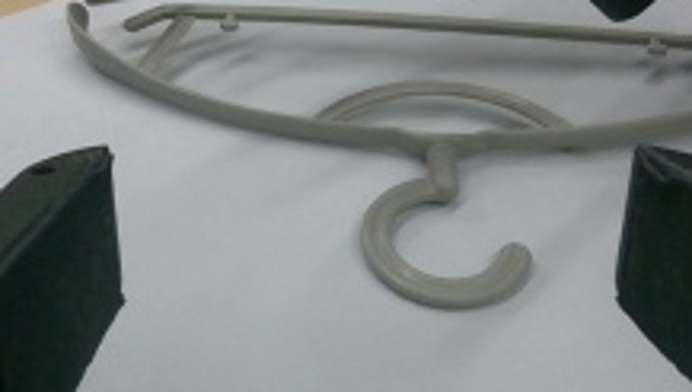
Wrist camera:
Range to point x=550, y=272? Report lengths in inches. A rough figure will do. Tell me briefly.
Looking through the camera, point x=550, y=272 is about 11 in away.
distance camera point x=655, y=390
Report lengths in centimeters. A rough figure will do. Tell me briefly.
Relative to the camera, point x=655, y=390 sits at a depth of 23 cm.
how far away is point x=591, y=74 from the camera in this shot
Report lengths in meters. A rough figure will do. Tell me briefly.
The camera is separated from point x=591, y=74 by 0.38 m.
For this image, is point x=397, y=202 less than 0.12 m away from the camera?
no
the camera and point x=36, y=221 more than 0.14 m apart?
no
